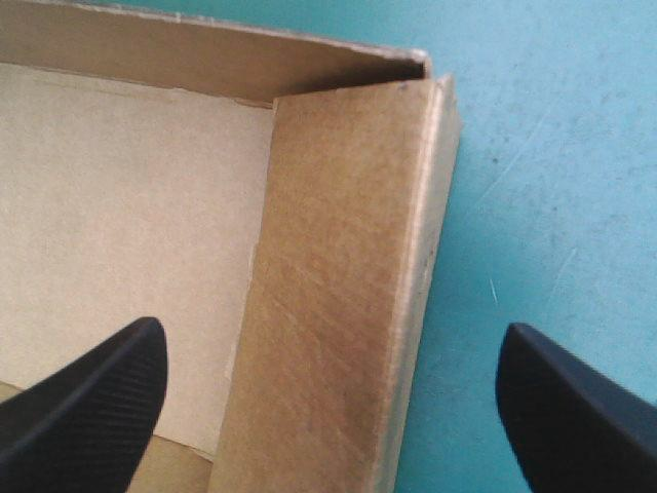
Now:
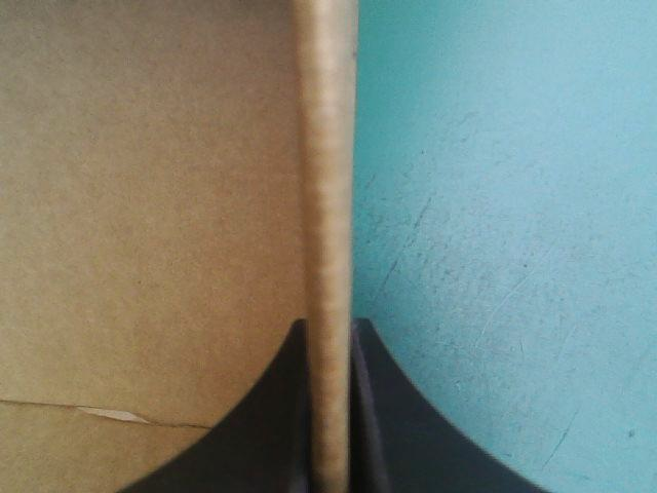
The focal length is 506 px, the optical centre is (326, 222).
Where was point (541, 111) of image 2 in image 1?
out of view
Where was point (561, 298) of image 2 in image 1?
[551, 209]
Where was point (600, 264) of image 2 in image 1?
[616, 146]
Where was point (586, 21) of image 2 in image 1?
out of view
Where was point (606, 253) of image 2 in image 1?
[627, 125]
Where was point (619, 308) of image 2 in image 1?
[646, 216]
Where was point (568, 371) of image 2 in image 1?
[562, 321]
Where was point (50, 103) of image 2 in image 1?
out of view
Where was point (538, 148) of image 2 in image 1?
out of view
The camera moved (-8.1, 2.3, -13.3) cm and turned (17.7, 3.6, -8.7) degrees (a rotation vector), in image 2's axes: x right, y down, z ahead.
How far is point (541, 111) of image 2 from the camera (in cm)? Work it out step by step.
Match in image 1: out of view, so can't triangulate
Estimated depth: about 38.5 cm
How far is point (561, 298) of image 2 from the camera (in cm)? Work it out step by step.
Match in image 1: (551, 209)
Lens distortion: small
With the camera's turn undone = (551, 209) rotated by (-17.7, -3.6, 8.7) degrees = (511, 400)
Shift in y = 400 - 298 = 102 px
Pixels from centre = 400 - 222 = 178 px
Depth = (focal length * move down - pixels from centre * move ahead) / shift = (506 * 2.3 - 178 * (-13.3)) / 102 = (1163.8 - (-2367.4)) / 102 = 3531.2 / 102 = 34.6 cm
